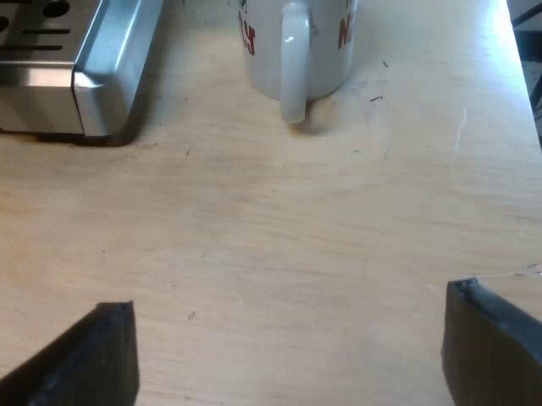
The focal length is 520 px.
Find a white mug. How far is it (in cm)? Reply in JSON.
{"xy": [296, 46], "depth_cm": 29.7}
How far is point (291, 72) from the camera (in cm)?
30.6
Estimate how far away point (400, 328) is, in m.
0.279
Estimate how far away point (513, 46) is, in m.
0.399
